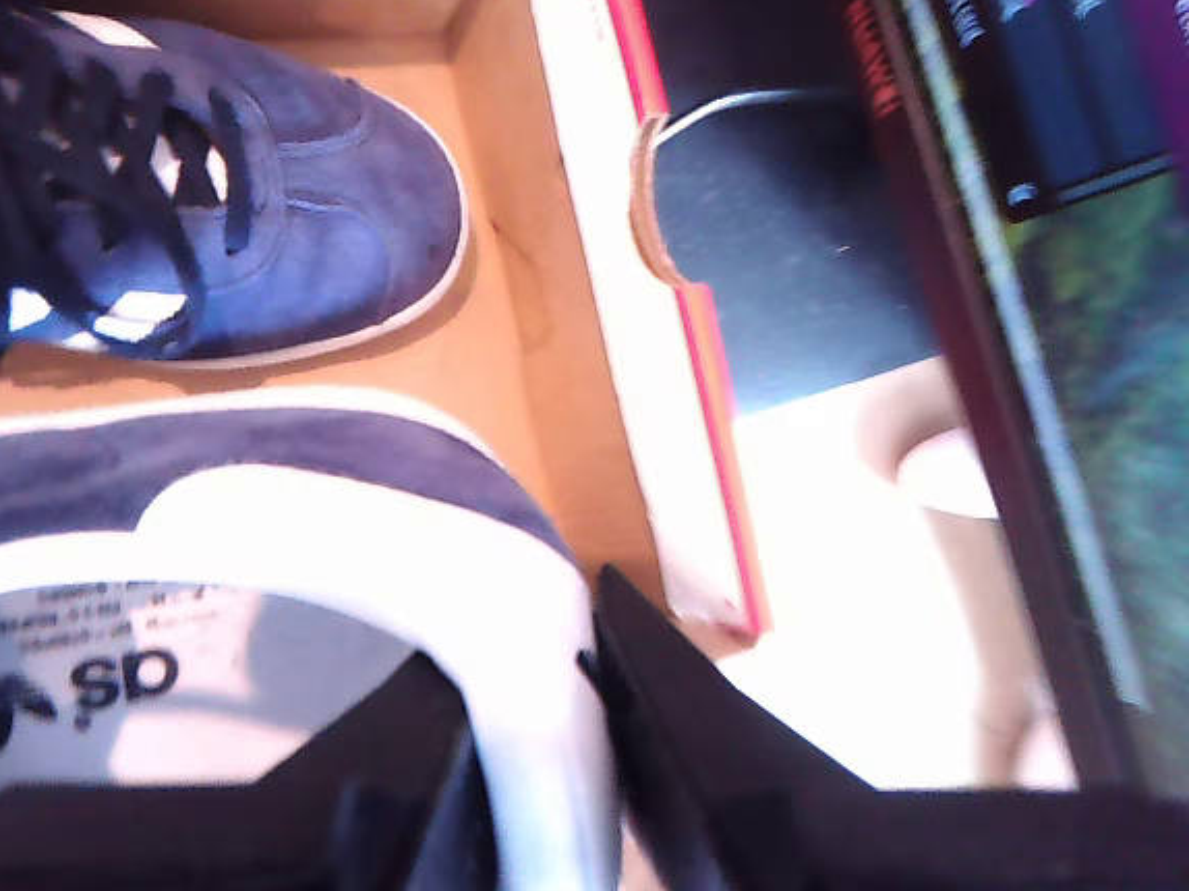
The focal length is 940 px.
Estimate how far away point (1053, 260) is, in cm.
23.5
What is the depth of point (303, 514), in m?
0.10
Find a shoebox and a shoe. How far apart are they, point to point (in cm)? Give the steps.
Shoebox: at (487, 11), depth ≈ 29.6 cm
Shoe: at (164, 191), depth ≈ 22.1 cm
Gap across the image ≈ 10.2 cm
Depth gap = 29.6 − 22.1 = 7.5 cm
Straight-line distance = √(gap across the image² + depth gap²) = √(10.2² + 7.5²) = 12.7 cm
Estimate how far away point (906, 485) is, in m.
0.39
